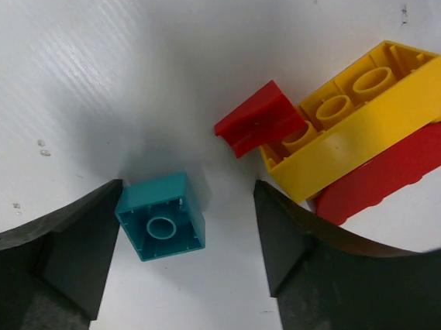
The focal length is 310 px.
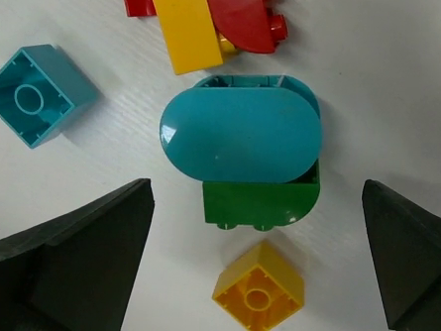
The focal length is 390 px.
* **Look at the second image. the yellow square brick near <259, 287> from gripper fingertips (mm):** 60
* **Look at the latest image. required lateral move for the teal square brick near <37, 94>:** left
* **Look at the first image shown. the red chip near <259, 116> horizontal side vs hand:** right
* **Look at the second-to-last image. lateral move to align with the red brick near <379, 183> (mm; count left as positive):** -71
